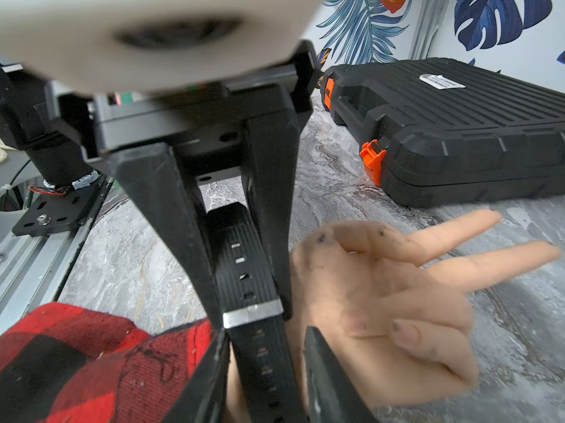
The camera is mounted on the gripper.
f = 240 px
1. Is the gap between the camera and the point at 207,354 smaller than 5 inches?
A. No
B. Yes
B
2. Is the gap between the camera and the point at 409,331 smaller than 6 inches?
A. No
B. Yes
B
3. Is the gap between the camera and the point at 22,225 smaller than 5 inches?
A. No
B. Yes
A
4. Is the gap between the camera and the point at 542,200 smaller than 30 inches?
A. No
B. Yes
B
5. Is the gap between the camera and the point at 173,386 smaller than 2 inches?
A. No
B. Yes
A
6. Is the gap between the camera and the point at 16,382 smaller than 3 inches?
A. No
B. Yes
A
